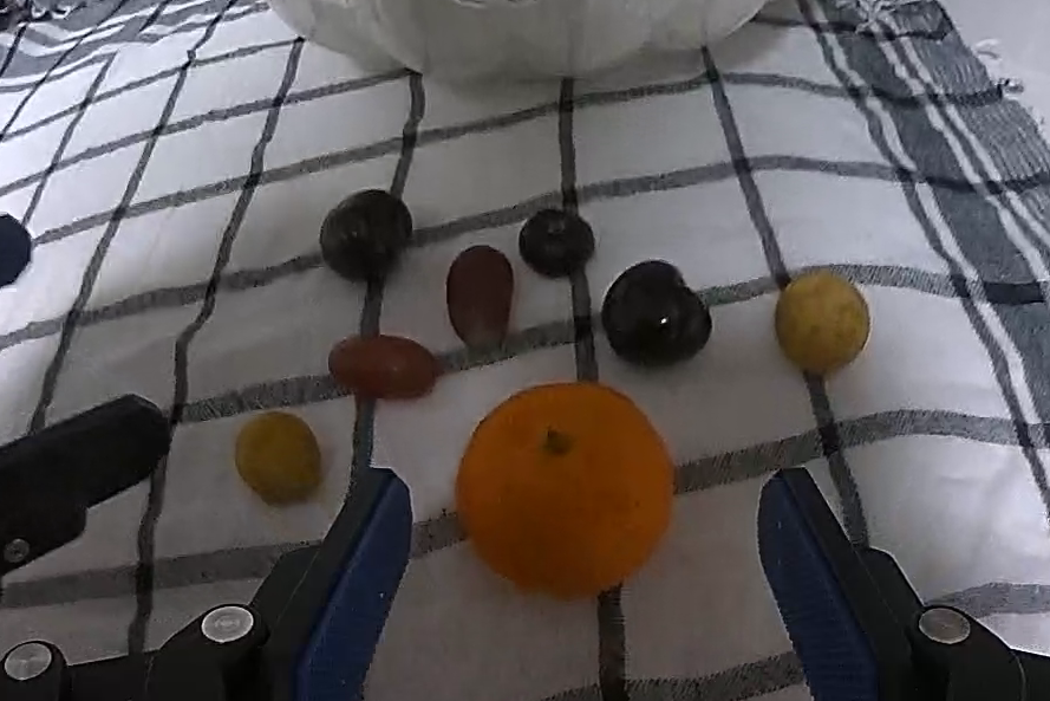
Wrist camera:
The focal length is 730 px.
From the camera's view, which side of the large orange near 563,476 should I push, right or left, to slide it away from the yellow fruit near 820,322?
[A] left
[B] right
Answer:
[B] right
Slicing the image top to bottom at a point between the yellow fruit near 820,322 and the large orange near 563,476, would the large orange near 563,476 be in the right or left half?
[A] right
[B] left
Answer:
[B] left
